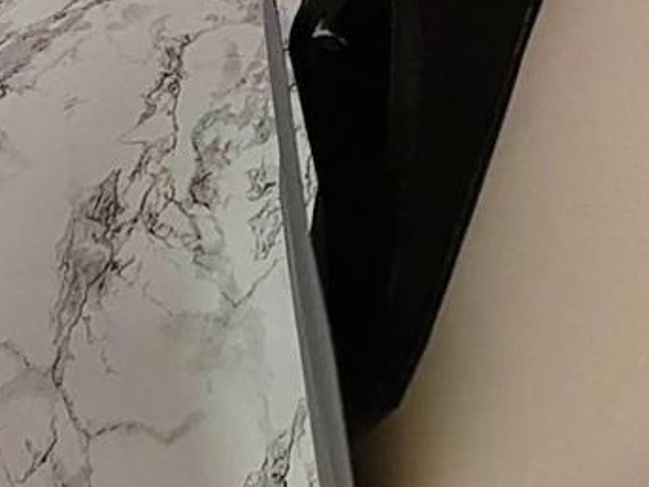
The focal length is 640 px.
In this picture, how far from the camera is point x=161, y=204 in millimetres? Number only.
350
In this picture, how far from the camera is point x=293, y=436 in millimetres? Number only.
286
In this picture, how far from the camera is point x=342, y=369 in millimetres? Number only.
92
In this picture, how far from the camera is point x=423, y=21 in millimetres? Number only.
76
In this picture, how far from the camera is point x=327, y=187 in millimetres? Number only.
105
